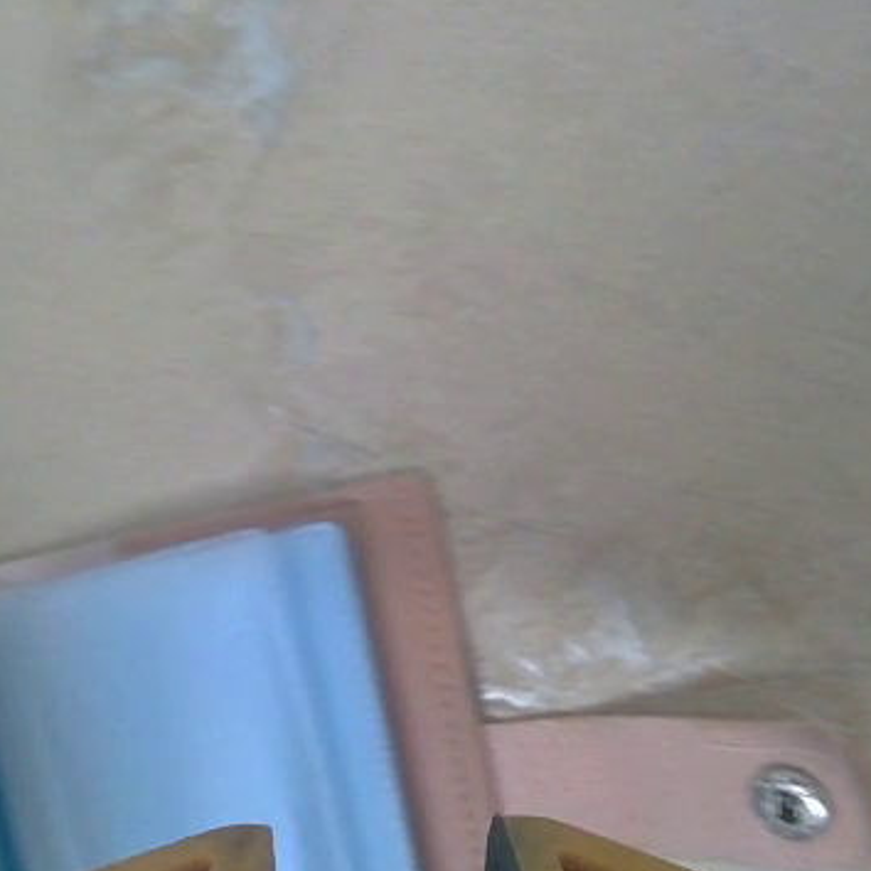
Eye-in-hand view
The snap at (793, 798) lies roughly 0.075m from the fingertips.
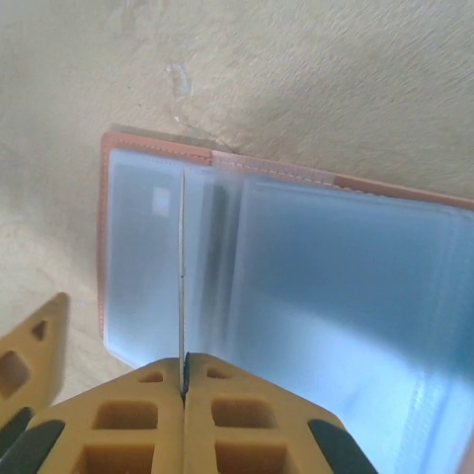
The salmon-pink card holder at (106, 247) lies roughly 0.097m from the fingertips.
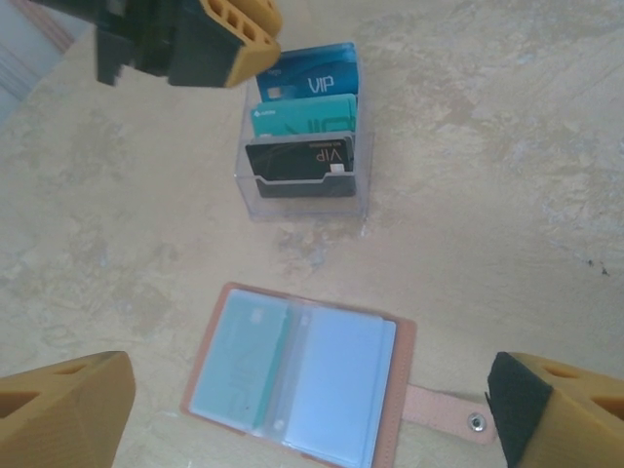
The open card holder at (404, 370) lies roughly 0.189m from the fingertips.
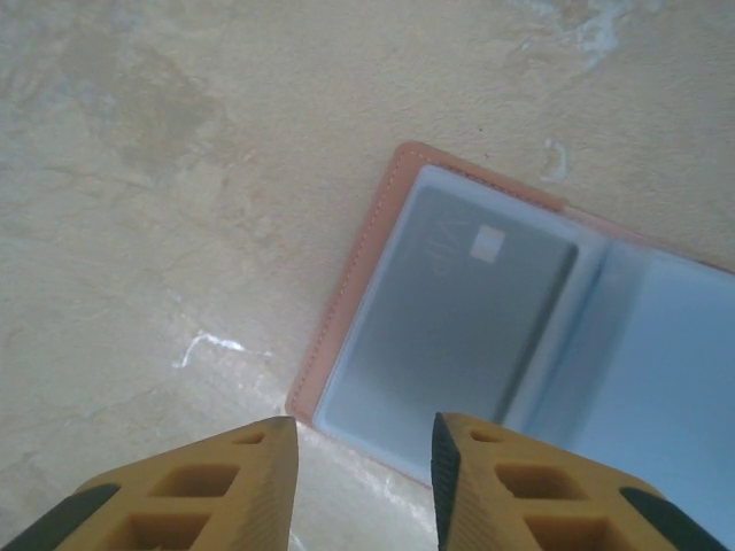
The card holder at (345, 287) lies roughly 0.071m from the fingertips.
